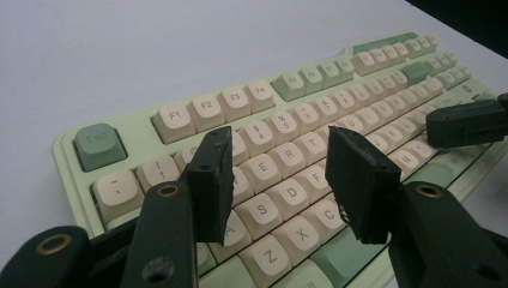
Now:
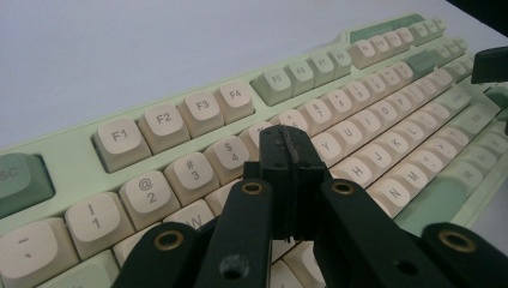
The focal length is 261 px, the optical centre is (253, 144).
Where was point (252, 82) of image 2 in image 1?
[272, 83]
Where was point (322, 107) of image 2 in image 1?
[330, 103]
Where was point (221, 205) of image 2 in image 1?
[253, 173]
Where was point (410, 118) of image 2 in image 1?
[405, 115]
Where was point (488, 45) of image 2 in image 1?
[478, 60]
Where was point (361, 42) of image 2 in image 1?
[362, 54]
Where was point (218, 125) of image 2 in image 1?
[246, 114]
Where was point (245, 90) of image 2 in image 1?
[267, 87]
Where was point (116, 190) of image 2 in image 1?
[173, 155]
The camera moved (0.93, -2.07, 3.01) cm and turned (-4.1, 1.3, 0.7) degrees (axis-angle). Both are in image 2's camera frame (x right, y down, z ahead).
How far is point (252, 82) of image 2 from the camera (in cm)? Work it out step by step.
Same point in image 1: (272, 83)
Lens distortion: small
Corrected for the turn = (272, 83) rotated by (4.1, -1.3, -0.7) degrees = (265, 63)
Disparity in y = 63 − 82 = -19 px
Pixels from centre = 63 − 144 = -81 px
Depth = (focal length × move down − pixels from centre × move ahead) ÷ disparity = (261 × (-2.07) − (-81) × 3.01) ÷ (-19) = (-540.27 − (-243.81)) ÷ (-19) = -296.46 ÷ (-19) = 15.6 cm
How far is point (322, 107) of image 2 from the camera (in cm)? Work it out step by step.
Same point in image 1: (330, 103)
Lens distortion: small
Corrected for the turn = (330, 103) rotated by (4.1, -1.3, -0.7) degrees = (324, 83)
Disparity in y = 83 − 107 = -24 px
Pixels from centre = 83 − 144 = -61 px
Depth = (focal length × move down − pixels from centre × move ahead) ÷ disparity = (261 × (-2.07) − (-61) × 3.01) ÷ (-24) = (-540.27 − (-183.61)) ÷ (-24) = -356.66 ÷ (-24) = 14.9 cm
